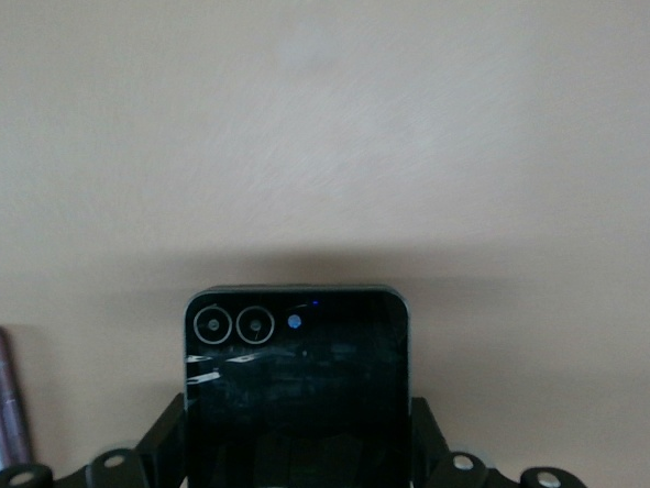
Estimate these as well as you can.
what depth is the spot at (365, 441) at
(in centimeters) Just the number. 13.0
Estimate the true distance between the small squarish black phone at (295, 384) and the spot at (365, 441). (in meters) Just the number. 0.028
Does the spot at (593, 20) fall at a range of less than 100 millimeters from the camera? No
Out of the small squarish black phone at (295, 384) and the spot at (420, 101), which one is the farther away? spot at (420, 101)
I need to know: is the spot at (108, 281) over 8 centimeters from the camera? Yes
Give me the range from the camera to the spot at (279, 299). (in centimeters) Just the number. 13.2
